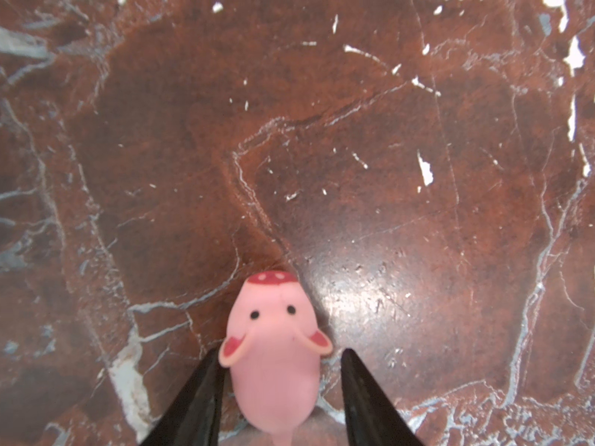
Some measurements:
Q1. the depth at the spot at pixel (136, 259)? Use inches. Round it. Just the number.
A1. 3

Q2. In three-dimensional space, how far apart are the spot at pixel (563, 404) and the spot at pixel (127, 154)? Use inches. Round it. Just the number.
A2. 9

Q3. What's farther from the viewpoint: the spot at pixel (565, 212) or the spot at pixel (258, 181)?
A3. spot at pixel (565, 212)

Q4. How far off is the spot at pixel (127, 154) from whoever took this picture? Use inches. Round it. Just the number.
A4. 3

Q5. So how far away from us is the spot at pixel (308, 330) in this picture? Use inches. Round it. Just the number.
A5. 3

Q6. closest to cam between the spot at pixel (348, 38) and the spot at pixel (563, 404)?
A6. spot at pixel (348, 38)

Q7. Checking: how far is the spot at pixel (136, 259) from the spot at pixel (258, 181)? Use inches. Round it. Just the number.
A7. 2

